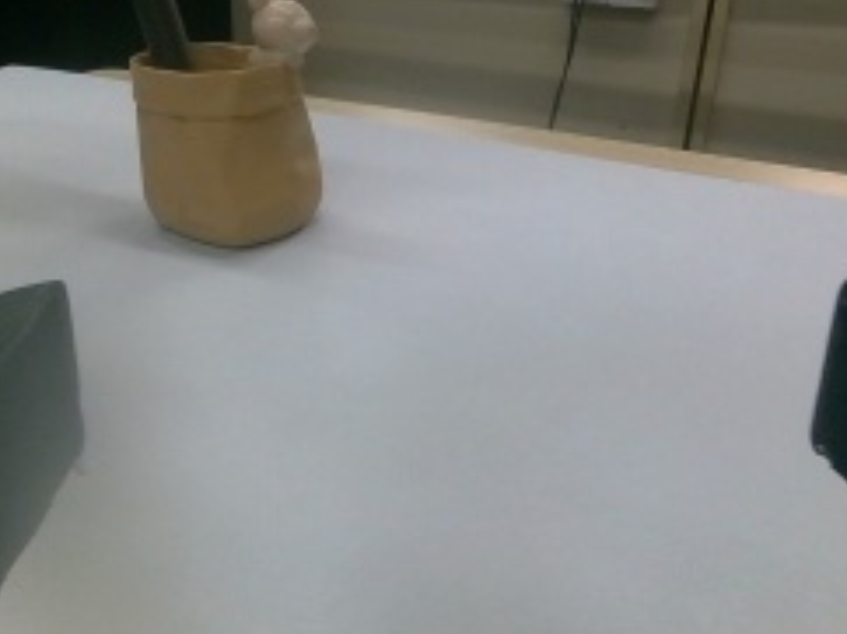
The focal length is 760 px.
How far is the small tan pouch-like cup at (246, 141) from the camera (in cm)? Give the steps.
Actual size ≈ 7.5 cm
Opposite edges: (143, 156), (309, 132)
Apparent size = √((309 - 143)² + (156 - 132)²) = 168 px
Depth = focal length × actual size / apparent size = 760 × 7.5 / 168 = 33.9 cm
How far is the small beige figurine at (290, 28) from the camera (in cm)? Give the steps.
Actual size ≈ 2.5 cm
Opposite edges: (253, 28), (313, 28)
Apparent size = 313 - 253 = 60 px
Depth = focal length × actual size / apparent size = 760 × 2.5 / 60 = 31.7 cm
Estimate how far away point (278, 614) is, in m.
0.173
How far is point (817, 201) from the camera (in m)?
0.381
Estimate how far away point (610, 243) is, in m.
0.341
